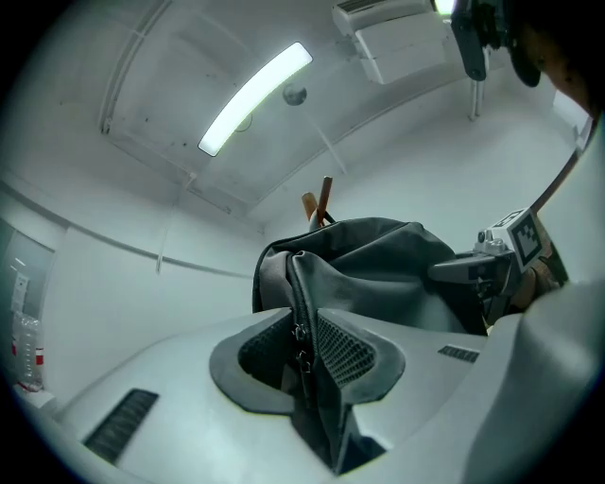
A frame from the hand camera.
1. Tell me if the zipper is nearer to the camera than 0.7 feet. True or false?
true
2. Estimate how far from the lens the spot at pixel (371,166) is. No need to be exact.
About 5 feet from the camera.
